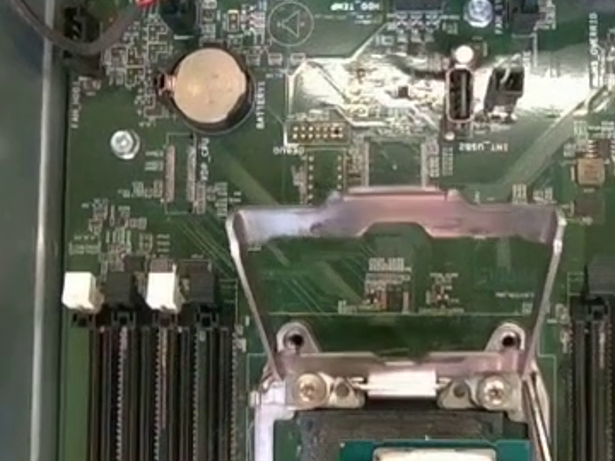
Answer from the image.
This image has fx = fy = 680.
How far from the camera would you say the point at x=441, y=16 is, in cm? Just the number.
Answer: 18.3
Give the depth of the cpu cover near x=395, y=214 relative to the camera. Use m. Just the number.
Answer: 0.177
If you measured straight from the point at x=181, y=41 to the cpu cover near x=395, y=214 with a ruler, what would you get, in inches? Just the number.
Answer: 2.9
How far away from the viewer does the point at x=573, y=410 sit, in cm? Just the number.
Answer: 16.3
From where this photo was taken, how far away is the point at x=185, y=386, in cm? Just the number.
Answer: 17.7
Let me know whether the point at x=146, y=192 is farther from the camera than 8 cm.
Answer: yes
